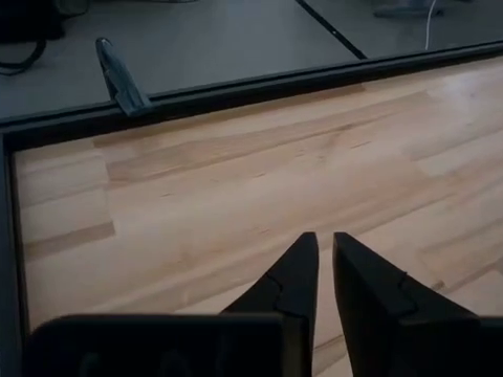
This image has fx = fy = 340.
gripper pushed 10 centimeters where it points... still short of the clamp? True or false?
True.

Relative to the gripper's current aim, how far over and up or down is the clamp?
Move 17.5 centimeters left and 5.3 centimeters up.

